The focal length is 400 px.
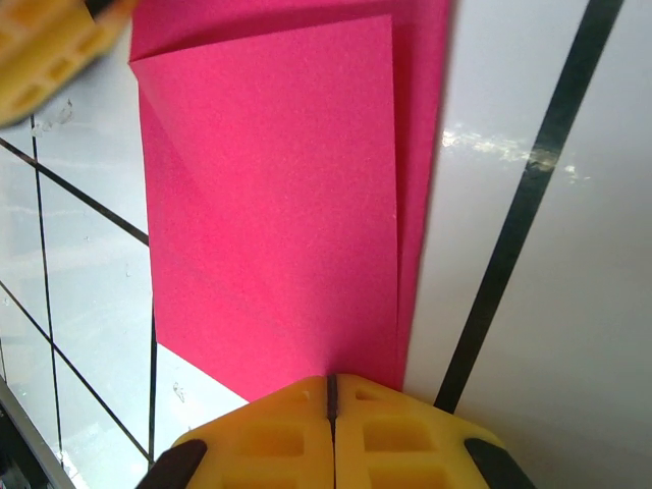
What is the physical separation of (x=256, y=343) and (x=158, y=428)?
0.083 meters

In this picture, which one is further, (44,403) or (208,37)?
(44,403)

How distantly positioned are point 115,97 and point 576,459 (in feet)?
0.497

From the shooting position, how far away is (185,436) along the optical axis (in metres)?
0.066

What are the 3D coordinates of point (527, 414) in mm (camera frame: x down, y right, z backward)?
(28, 35, -69)

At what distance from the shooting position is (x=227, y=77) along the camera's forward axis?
90 millimetres

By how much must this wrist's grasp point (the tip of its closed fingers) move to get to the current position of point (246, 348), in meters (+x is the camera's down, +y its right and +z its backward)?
(-0.006, -0.024, -0.019)

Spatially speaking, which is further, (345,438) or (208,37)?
(208,37)

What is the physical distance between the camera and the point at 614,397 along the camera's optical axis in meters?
0.060

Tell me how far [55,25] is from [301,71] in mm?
57

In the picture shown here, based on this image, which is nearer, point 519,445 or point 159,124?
point 519,445

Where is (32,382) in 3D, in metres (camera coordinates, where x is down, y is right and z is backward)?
(0.089, -0.195, -0.265)

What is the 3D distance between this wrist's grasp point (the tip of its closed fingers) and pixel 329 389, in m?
0.014

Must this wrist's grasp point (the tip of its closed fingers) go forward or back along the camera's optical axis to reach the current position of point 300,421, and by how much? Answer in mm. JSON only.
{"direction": "back", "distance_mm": 24}

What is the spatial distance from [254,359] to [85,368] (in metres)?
0.134

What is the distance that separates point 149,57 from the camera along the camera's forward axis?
10.8cm

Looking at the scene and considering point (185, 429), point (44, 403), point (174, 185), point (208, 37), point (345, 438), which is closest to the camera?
point (345, 438)

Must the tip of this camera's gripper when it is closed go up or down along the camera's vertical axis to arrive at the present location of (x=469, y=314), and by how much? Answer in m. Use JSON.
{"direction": "up", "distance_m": 0.023}

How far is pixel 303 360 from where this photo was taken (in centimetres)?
9.9

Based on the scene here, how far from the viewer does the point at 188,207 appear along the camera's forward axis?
0.115 m

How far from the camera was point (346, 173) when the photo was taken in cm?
7.8

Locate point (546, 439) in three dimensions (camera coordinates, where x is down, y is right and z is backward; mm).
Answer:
(32, 37, -67)

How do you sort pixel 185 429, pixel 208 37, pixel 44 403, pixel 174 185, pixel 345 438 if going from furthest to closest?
pixel 44 403, pixel 185 429, pixel 174 185, pixel 208 37, pixel 345 438

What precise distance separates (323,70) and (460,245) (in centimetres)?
4.1

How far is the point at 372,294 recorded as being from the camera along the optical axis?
0.270ft

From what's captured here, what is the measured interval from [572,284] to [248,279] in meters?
0.074

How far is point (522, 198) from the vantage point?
2.46 inches
